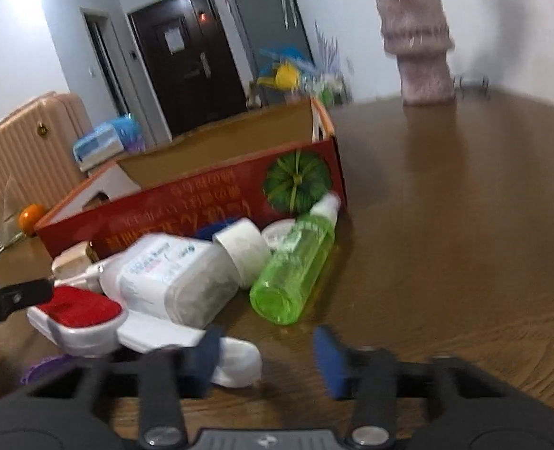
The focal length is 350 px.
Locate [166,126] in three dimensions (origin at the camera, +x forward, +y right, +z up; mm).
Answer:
(4714, -1556, 1421)

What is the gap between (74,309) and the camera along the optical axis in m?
0.221

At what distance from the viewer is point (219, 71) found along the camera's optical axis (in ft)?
14.609

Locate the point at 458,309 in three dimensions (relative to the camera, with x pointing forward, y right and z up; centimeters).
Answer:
(17.7, 10.3, -4.6)

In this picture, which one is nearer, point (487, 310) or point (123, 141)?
point (487, 310)

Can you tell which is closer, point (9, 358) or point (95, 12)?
point (9, 358)

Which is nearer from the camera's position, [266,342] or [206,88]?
[266,342]

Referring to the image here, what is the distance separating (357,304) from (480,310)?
74 mm

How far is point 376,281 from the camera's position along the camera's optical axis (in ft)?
0.716

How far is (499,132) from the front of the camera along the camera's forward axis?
0.387 m

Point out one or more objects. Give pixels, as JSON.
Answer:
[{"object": "brush handle", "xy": [195, 343]}, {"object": "purple cap", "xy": [39, 370]}]

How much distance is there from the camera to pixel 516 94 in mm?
538

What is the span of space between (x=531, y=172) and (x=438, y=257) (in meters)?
0.173

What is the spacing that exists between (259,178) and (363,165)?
0.151 meters

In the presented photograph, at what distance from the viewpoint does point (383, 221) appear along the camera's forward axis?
278mm

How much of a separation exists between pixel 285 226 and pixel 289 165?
5.1 cm

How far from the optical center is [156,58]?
4.271 metres

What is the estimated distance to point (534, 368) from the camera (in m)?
0.126
